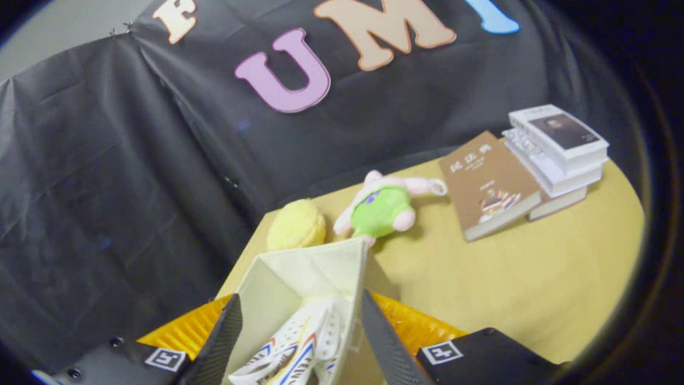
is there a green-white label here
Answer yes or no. No.
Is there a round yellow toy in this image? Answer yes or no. Yes.
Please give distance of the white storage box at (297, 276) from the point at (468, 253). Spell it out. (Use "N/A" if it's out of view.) Three hundred sixteen millimetres.
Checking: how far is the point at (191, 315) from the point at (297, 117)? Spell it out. Eight hundred forty-two millimetres.
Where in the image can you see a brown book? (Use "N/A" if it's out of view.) (489, 185)
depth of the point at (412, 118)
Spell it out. Seven hundred seventy-one millimetres.
